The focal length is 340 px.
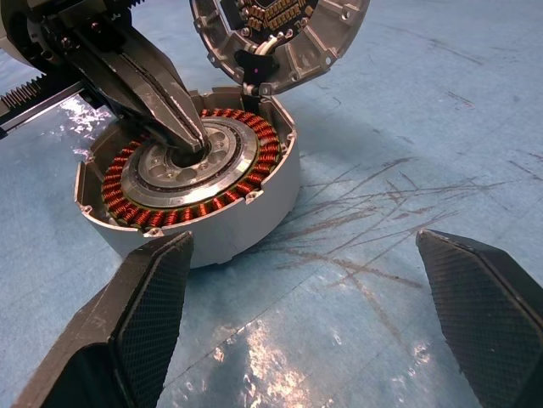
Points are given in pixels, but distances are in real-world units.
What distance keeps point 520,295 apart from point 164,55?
14.4 cm

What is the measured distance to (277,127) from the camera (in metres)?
0.153

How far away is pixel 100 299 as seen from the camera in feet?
0.219

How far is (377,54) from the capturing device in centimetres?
23.0

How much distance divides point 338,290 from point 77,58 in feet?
0.457

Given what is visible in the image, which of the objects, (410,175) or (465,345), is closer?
(465,345)

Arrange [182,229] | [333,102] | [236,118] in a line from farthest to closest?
[333,102] → [236,118] → [182,229]

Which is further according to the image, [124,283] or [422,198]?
[422,198]

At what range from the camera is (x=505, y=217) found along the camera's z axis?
131 mm

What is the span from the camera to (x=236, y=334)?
0.119m

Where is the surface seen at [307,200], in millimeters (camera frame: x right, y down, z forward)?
(19, -3, 155)

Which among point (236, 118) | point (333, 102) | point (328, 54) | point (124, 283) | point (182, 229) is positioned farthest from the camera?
point (333, 102)

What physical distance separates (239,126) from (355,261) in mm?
75

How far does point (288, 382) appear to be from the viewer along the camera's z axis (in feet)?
0.349

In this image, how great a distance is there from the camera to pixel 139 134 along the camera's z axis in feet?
0.509

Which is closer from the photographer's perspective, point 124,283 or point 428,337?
point 124,283

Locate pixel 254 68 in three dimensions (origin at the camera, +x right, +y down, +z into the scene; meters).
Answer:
(-0.006, -0.061, 0.149)

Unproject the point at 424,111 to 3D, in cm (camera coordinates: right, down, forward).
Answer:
(8.6, -5.1, 18.2)

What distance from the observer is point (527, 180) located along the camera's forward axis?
0.141 metres

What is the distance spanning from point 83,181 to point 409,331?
13.3 cm

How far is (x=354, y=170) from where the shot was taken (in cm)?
16.2

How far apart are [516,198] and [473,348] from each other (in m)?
0.087

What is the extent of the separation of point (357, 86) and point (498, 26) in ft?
0.382
